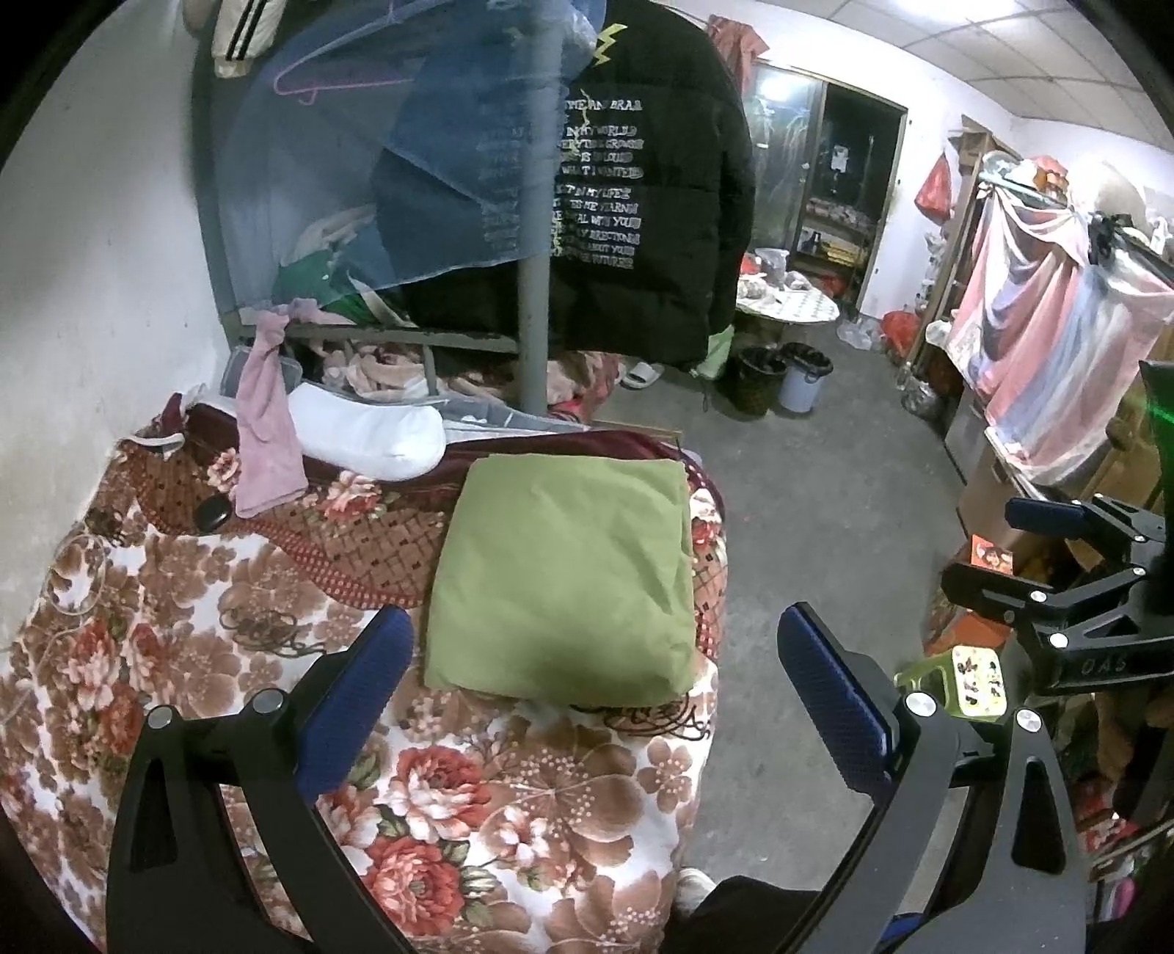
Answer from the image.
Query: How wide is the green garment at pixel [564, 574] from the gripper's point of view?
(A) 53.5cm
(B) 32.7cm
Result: B
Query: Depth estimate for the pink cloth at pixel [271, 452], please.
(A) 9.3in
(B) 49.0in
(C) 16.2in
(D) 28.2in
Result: D
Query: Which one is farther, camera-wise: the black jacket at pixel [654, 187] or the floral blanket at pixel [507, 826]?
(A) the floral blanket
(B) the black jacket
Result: B
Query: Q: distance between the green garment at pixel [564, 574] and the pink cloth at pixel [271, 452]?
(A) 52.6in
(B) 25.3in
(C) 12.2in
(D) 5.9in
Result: B
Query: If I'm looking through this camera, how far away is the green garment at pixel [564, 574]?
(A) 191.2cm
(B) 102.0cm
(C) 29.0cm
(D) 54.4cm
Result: D
